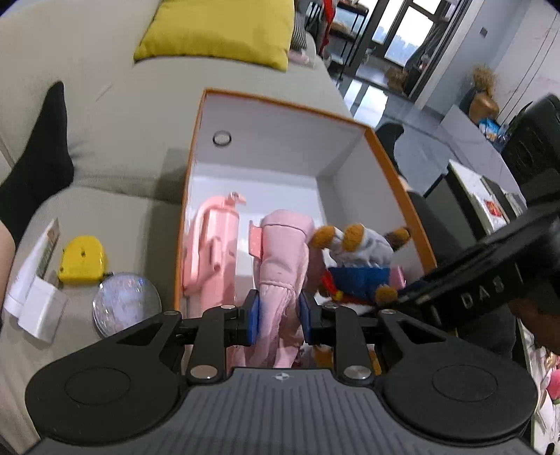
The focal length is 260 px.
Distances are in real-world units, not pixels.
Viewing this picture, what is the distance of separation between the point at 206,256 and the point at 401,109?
8.527ft

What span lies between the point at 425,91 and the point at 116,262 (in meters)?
3.091

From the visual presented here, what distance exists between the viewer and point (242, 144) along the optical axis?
31.1 cm

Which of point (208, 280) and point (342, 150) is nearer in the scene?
point (208, 280)

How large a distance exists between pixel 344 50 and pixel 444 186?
1.914m

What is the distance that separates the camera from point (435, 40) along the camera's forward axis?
85.18 inches

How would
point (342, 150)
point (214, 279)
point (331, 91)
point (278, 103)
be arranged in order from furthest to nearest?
1. point (331, 91)
2. point (342, 150)
3. point (278, 103)
4. point (214, 279)

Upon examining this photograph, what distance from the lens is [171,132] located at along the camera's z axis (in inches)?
13.85

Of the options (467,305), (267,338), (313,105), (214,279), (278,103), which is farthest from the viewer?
(313,105)

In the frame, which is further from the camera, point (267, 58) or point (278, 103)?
point (267, 58)

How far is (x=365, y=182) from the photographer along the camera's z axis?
32.0 centimetres

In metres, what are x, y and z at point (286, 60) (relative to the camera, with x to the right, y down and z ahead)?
(0.015, -0.488, 0.601)

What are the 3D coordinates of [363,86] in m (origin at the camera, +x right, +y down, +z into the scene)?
(0.809, -1.506, 2.199)

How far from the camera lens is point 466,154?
196.7 centimetres

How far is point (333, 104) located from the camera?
594 mm

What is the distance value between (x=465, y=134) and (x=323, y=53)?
5.249 ft

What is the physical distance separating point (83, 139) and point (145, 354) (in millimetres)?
421

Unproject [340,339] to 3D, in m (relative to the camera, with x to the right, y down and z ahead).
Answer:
(0.019, 0.031, 0.078)

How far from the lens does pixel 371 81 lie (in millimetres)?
2348

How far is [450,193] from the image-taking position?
70.9cm

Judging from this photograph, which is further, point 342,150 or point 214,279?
point 342,150

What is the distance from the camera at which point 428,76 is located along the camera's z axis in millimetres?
2132

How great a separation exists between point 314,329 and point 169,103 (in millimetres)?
460
